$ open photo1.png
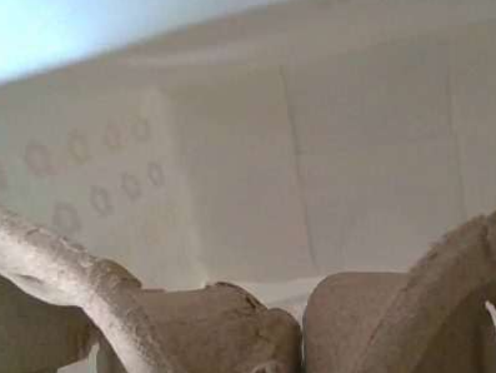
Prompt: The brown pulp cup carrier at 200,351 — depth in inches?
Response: approx. 3.1 inches

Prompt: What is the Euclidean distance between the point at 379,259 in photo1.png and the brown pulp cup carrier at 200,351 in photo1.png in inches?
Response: approx. 7.1 inches

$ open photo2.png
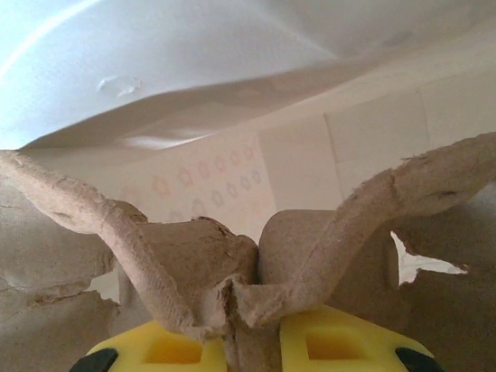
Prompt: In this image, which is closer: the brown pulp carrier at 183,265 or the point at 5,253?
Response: the brown pulp carrier at 183,265

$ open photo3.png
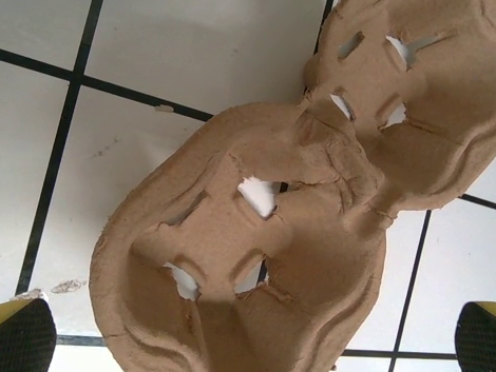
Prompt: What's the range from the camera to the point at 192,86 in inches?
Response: approx. 6.9 inches

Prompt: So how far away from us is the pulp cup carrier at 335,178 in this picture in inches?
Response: approx. 6.7 inches

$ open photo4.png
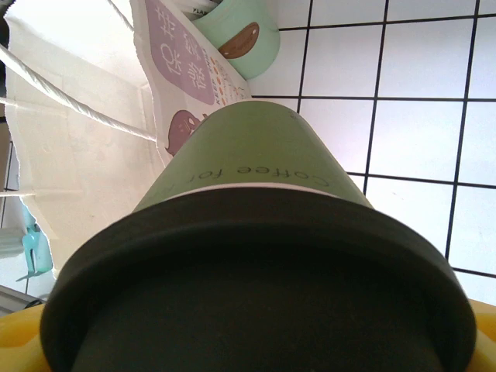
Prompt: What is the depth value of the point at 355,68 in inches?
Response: approx. 16.0 inches

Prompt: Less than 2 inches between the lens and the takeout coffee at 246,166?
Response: no

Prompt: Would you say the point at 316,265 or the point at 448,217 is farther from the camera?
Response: the point at 448,217

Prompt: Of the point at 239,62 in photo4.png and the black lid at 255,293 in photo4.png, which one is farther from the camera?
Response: the point at 239,62 in photo4.png

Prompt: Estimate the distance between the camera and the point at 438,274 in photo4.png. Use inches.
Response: approx. 2.0 inches

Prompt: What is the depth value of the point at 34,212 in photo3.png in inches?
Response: approx. 6.1 inches

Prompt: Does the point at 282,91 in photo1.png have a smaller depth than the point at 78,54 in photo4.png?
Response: yes

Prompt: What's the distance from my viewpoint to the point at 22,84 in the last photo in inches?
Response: approx. 10.2 inches

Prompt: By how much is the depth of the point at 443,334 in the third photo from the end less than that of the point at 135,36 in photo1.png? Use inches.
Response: 6.2 inches

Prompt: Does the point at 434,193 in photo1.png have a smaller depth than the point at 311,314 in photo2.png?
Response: no

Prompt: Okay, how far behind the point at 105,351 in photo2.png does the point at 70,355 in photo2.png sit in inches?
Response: approx. 2.2 inches

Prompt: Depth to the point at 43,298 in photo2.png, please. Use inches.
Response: approx. 4.4 inches

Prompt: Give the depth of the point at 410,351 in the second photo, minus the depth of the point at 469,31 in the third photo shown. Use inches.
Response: -5.0 inches

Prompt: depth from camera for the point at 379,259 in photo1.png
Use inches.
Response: approx. 9.5 inches

